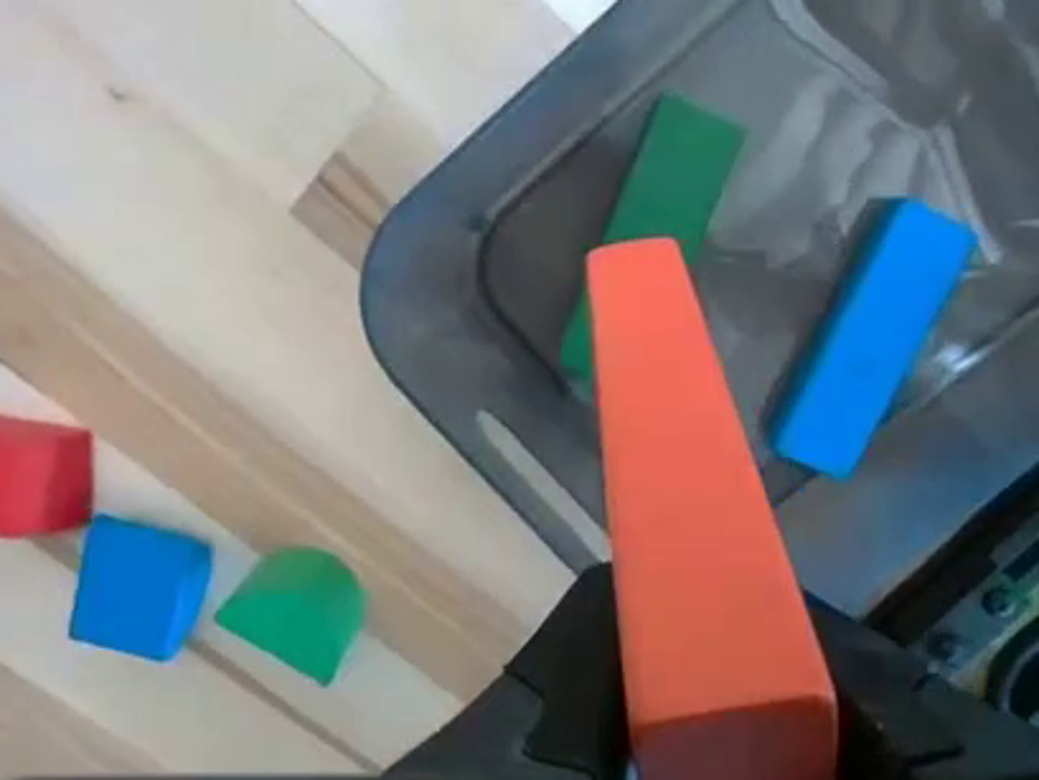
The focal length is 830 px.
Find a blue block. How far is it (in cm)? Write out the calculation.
Position in the image: (898, 283)
Opposite edges: (801, 463), (937, 213)
Size in the image = √((937 − 801)² + (463 − 213)²) = 285 px
Actual size ≈ 7.5 cm
Distance = focal length × actual size / size in the image = 830 × 7.5 / 285 = 21.8 cm
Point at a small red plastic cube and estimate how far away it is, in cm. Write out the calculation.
Position in the image: (19, 461)
Opposite edges: (16, 420), (16, 537)
Size in the image = 537 − 420 = 117 px
Actual size ≈ 3.3 cm
Distance = focal length × actual size / size in the image = 830 × 3.3 / 117 = 23.4 cm
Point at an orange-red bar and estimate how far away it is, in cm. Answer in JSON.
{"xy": [730, 689], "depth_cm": 6.8}
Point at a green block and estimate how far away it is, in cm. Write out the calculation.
Position in the image: (293, 608)
Opposite edges: (248, 574), (354, 635)
Size in the image = √((354 − 248)² + (635 − 574)²) = 122 px
Actual size ≈ 3.5 cm
Distance = focal length × actual size / size in the image = 830 × 3.5 / 122 = 23.8 cm
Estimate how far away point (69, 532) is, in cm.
25.2
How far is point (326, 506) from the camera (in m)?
0.25
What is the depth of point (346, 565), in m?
0.26
